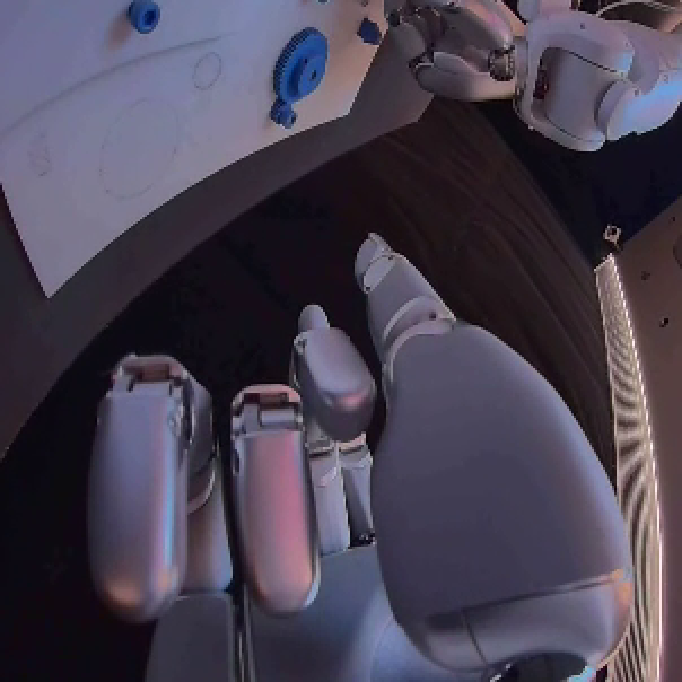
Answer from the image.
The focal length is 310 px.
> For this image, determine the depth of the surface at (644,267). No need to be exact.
roughly 1708 mm
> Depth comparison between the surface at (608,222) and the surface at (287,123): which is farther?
the surface at (608,222)
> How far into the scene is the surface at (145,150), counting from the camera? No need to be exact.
roughly 178 mm
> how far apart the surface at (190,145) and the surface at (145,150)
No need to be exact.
roughly 43 mm
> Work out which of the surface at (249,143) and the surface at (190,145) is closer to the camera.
the surface at (190,145)
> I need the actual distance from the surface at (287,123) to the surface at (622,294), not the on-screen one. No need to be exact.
roughly 2817 mm
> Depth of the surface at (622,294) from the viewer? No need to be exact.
roughly 1807 mm
